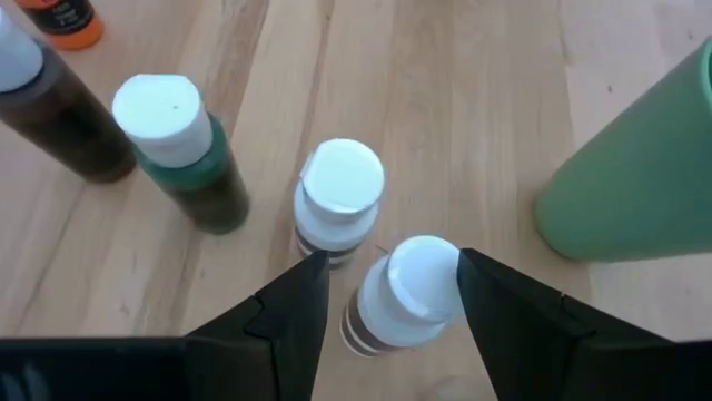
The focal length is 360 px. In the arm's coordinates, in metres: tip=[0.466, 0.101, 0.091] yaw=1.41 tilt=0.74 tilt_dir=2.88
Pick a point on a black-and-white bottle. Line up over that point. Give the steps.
Black-and-white bottle: pixel (403, 292)
Where the gripper would land: (393, 264)
Offset right in the picture ≈ 0.000 m
Offset up in the picture ≈ -0.009 m
Picture right, in the arm's axes = (cos(yaw), sin(yaw)) = (cos(1.41), sin(1.41)) = (0.160, 0.987)
Picture up, in the arm's axes = (-sin(yaw), cos(yaw)) = (-0.987, 0.160)
Move = offset right × picture right + offset up × picture up = 0.000 × (0.160, 0.987) + (-0.009) × (-0.987, 0.160) = (0.009, -0.001) m
New position = tip + move = (0.466, 0.101) + (0.009, -0.001) = (0.475, 0.100) m
Distance to move = √(0.009² + (-0.001)²) = 0.009 m
Lined up to begin with (within 0.02 m)? 0.009 < 0.02, so yes
